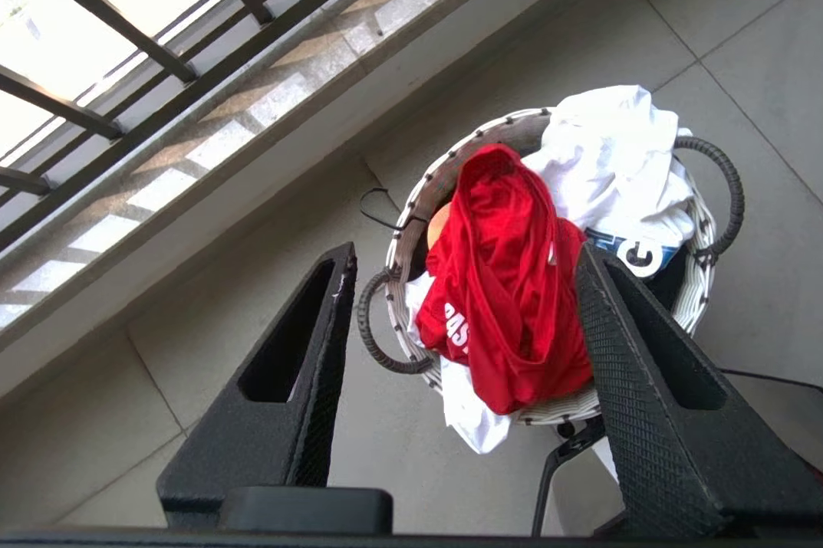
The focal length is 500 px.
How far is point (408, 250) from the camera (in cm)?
64.2
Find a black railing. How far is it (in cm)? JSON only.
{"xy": [100, 123], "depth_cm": 68.6}
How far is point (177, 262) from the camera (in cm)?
97.8
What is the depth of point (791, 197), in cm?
87.2
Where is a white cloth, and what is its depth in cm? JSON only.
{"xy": [478, 424], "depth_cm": 54.7}
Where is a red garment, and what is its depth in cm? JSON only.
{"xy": [498, 315], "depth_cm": 48.8}
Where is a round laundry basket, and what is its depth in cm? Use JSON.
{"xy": [515, 131], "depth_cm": 62.6}
